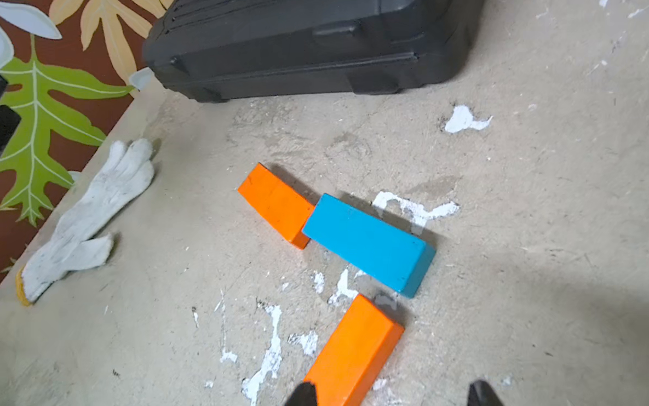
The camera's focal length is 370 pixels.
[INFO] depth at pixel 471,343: 17 centimetres
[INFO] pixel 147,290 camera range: 36 centimetres
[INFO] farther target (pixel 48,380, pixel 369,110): pixel 48,380
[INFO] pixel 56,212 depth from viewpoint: 60 centimetres
